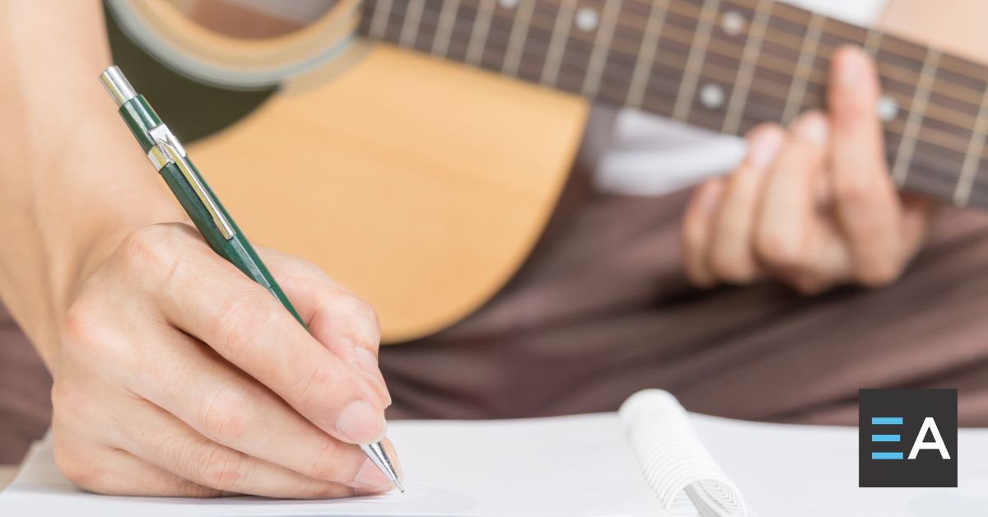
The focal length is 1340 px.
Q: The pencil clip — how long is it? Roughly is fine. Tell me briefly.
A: Approximately 4 cm.
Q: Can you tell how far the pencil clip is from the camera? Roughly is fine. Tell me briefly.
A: Approximately 36 cm.
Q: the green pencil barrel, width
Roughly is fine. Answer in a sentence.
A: It's about 1 cm across.
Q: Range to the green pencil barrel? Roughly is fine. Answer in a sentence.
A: I'd say 37 cm.
